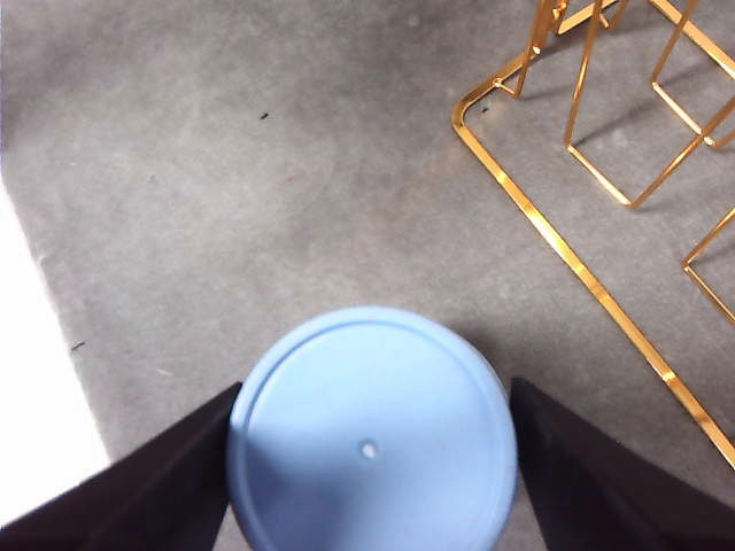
more remote of point (516, 393) and point (428, 313):
point (428, 313)
farther from viewpoint point (298, 444) vs point (561, 341):
point (561, 341)
distance between point (561, 341) and point (516, 393) (cm):
14
point (298, 444) → point (16, 196) length (cm):
29
